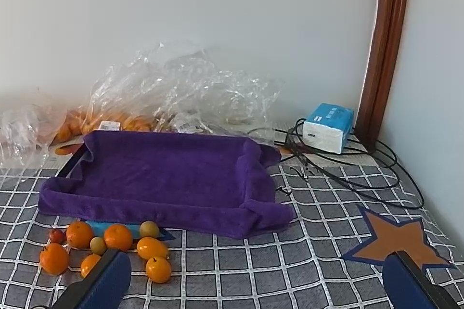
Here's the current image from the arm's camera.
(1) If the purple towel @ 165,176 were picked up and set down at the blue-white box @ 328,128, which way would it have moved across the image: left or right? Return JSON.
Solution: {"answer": "right"}
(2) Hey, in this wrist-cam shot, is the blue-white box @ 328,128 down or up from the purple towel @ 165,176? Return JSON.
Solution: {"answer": "up"}
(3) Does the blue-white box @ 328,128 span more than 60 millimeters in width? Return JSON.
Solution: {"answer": true}
